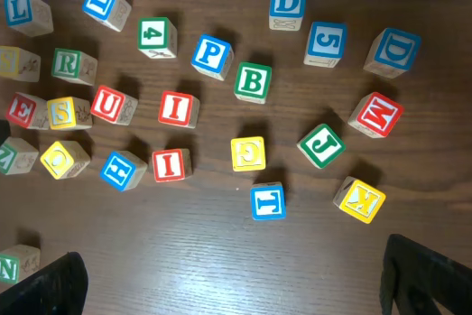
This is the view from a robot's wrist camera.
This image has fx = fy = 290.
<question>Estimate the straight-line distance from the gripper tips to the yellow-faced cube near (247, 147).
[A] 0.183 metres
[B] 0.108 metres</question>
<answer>A</answer>
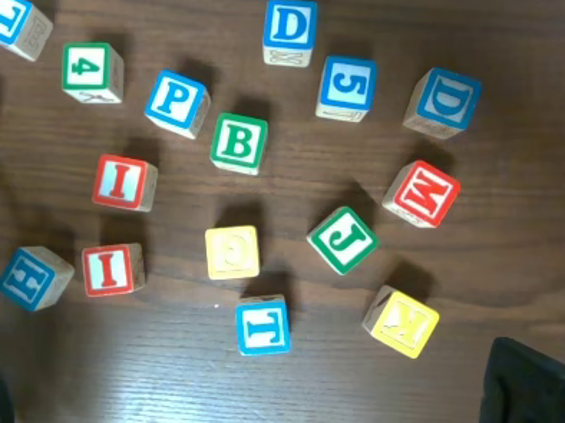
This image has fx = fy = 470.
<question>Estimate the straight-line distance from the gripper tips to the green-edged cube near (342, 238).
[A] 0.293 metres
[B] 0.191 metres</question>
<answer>B</answer>
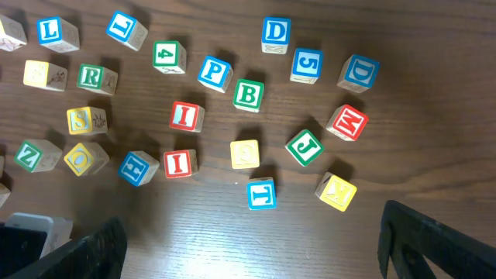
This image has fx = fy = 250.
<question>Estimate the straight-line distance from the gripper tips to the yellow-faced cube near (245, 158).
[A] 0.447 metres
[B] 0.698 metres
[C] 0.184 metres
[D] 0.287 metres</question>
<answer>C</answer>
